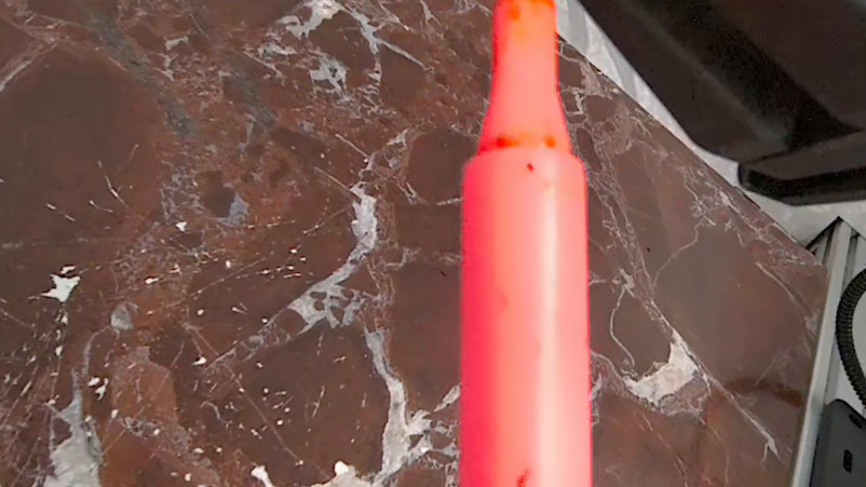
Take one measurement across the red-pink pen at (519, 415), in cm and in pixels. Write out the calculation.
Physical size ≈ 1.4 cm
Edges: (460, 415), (592, 415)
Size in the image = 592 - 460 = 132 px
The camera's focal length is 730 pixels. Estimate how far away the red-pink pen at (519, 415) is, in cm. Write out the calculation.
Depth = focal length × physical size / size in the image = 730 × 1.4 / 132 = 7.7 cm
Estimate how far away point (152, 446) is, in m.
0.25
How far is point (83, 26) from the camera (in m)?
0.34
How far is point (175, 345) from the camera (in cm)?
27.7
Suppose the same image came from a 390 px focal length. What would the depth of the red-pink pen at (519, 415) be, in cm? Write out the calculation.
Depth = focal length × physical size / size in the image = 390 × 1.4 / 132 = 4.1 cm
